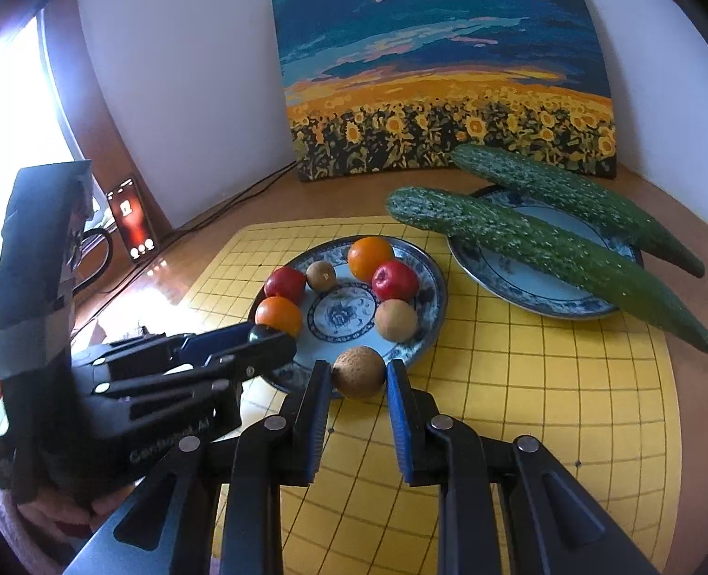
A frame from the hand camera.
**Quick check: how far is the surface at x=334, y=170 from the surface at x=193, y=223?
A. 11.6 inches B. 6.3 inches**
A.

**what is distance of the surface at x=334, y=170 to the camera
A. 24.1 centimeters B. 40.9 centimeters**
B.

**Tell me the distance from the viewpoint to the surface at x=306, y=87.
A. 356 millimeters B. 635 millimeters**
A.

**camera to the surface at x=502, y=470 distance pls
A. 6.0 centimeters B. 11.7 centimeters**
A.

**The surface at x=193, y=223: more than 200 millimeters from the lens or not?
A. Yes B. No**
A.

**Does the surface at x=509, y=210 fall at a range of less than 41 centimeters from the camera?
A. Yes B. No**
A.

